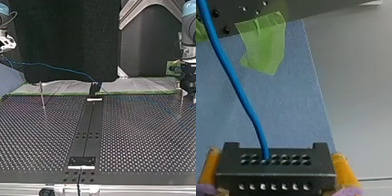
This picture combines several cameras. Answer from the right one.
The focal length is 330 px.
From where the picture was taken, the table seen at column 387, row 76 is about 66.2 cm away.
From where the picture was taken, point column 319, row 20 is about 63.2 cm away.
From where the picture was taken, point column 390, row 37 is about 63.0 cm away.
The table seen at column 387, row 76 and point column 282, row 7 are 30.2 cm apart.
Measured point to point, point column 319, row 20 and point column 332, row 31 are 3.2 cm apart.
